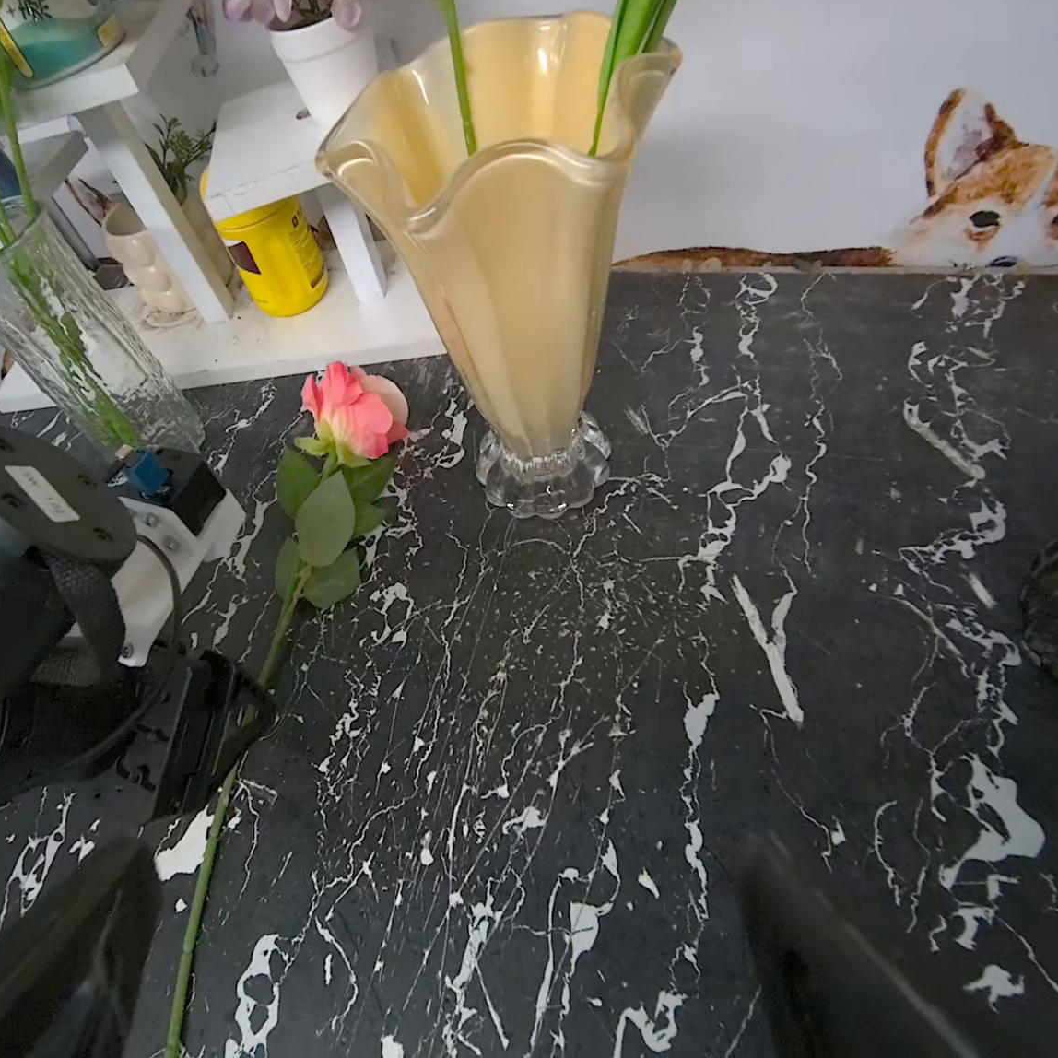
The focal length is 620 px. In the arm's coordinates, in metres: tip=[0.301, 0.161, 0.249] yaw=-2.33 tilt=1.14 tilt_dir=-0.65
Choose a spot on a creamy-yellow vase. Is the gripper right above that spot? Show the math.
Creamy-yellow vase: pixel (498, 222)
Going straight down, the gripper lands at: (573, 977)
Gap right in the picture ~ 0.011 m (as if seen from straight overhead; perspective puts the point's pixel left of the landing spot)
Gap up in the picture ~ 0.215 m
Picture right, in the arm's axes = (cos(yaw), sin(yaw)) = (cos(-2.33), sin(-2.33)) = (-0.688, -0.725)
Picture up, in the arm's axes = (-sin(yaw), cos(yaw)) = (0.725, -0.688)
Move = gap right * picture right + gap up * picture up = 0.011 * (-0.688, -0.725) + 0.215 * (0.725, -0.688) = (0.148, -0.156) m
Target = tip + move = (0.301, 0.161) + (0.148, -0.156) = (0.449, 0.005) m
Length of the move = sqrt(0.148**2 + (-0.156)**2) = 0.215 m
Lined up (within 0.02 m)? 0.215 >= 0.02, so no
